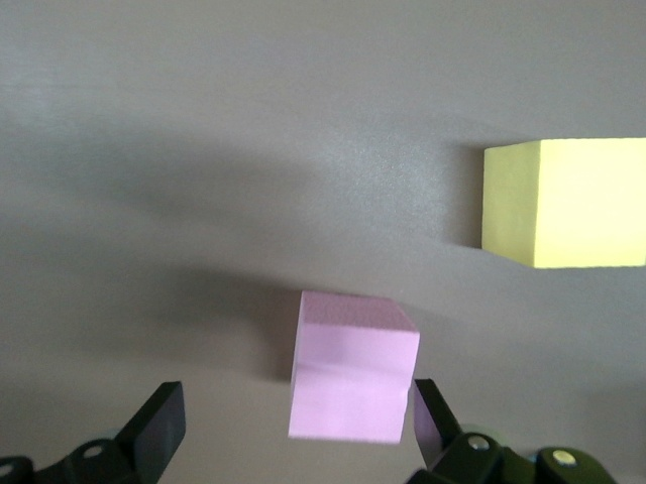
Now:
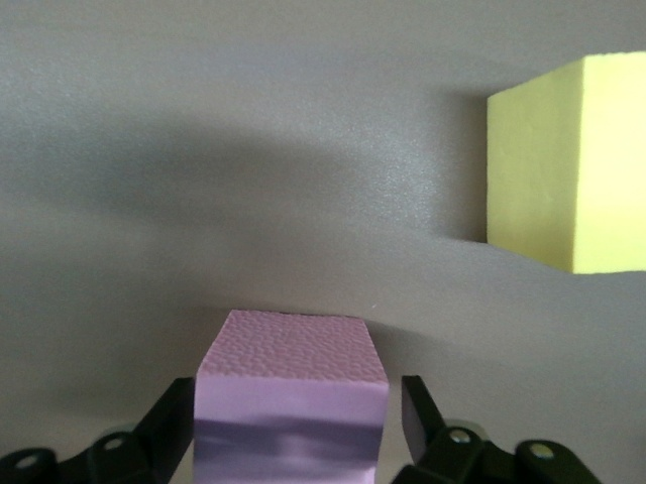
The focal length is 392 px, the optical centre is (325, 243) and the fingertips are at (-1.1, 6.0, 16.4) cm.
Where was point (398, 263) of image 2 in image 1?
[419, 261]
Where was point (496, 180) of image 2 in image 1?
[488, 206]
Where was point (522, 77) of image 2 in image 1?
[510, 136]
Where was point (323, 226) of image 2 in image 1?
[368, 234]
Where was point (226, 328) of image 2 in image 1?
[305, 301]
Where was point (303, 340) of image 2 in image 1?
[358, 309]
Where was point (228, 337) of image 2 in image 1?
[308, 305]
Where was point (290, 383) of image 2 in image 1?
[359, 330]
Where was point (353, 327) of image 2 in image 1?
[389, 304]
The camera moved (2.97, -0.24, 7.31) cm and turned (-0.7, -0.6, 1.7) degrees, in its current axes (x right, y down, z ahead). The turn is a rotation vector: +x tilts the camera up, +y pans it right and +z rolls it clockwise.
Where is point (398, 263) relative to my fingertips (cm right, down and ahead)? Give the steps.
In image 1: (419, 261)
Lens distortion: small
Without the rotation = (419, 261) rotated by (0.7, 0.6, -1.7) degrees = (424, 253)
Shift in x = 424 - 398 = 26 px
Pixels from centre = 424 - 325 = 99 px
Depth = (focal length * move right - pixels from centre * move ahead) / shift = (392 * 2.97 - 99 * 7.31) / 26 = (1164.24 - 723.69) / 26 = 440.55 / 26 = 16.9 cm
Right of the camera = (x - centre x) * depth / focal length = (398 - 325) * 16.9 / 392 = 3.1 cm
Down from the camera = (y - centre y) * depth / focal length = (263 - 243) * 16.9 / 392 = 0.9 cm
From the fingertips = (right, down, depth) - fingertips = (3.1, 0.9, 16.9) - (-1.1, 6.0, 16.4) = (4.2, -5.1, 0.5) cm
Between the fingers? no
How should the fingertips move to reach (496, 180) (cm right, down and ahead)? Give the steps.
In image 1: (488, 206)
Lens distortion: small
Without the rotation = (488, 206) rotated by (0.7, 0.6, -1.7) degrees = (492, 196)
Shift in y = 196 - 180 = 16 px
Pixels from centre = 196 - 243 = -47 px
Depth = (focal length * move down - pixels from centre * move ahead) / shift = (392 * (-0.24) - (-47) * 7.31) / 16 = (-94.08 - (-343.57)) / 16 = 249.49 / 16 = 15.6 cm
Right of the camera = (x - centre x) * depth / focal length = (496 - 325) * 15.6 / 392 = 6.8 cm
Down from the camera = (y - centre y) * depth / focal length = (180 - 243) * 15.6 / 392 = -2.5 cm
From the fingertips = (right, down, depth) - fingertips = (6.8, -2.5, 15.6) - (-1.1, 6.0, 16.4) = (7.9, -8.5, -0.8) cm
Between the fingers? no
